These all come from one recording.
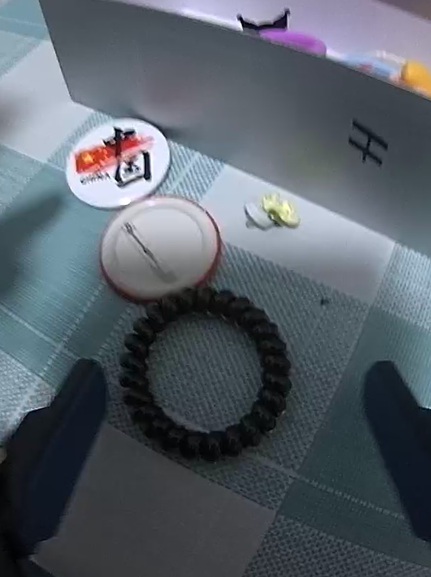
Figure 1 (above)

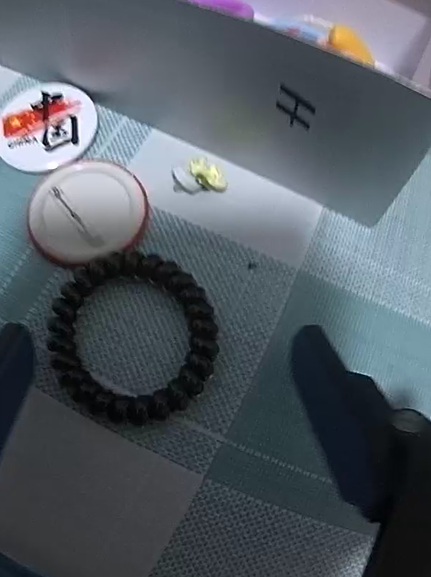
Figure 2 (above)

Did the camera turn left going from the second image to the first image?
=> Yes
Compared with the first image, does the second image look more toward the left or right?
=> Right
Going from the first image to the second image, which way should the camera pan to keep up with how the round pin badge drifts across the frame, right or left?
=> Left
